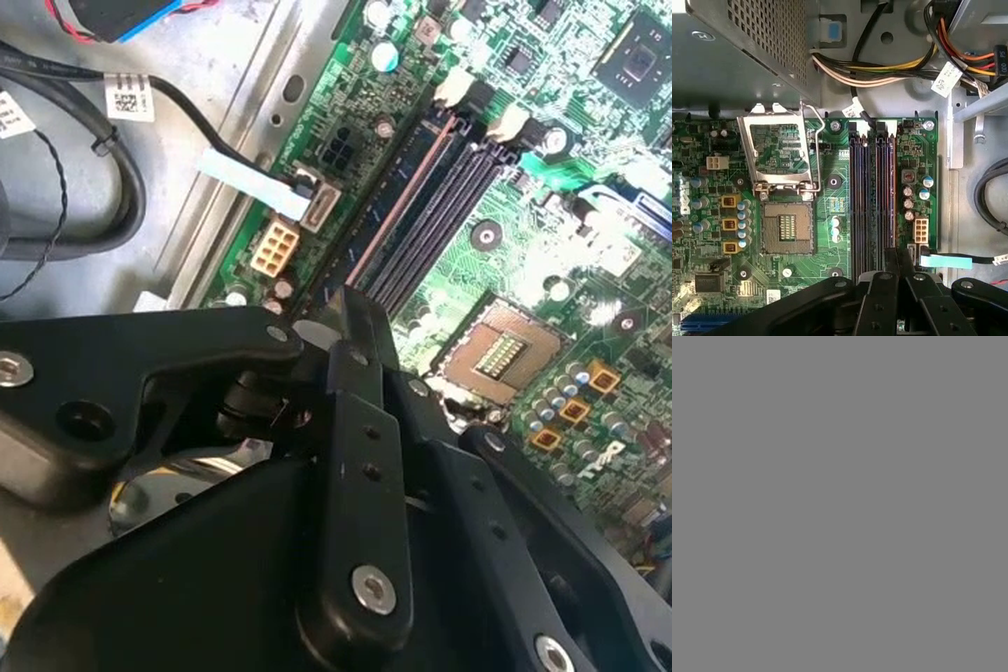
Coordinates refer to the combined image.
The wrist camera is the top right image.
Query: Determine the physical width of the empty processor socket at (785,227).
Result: 40 mm
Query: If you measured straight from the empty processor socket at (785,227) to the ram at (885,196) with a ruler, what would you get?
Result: 84 mm
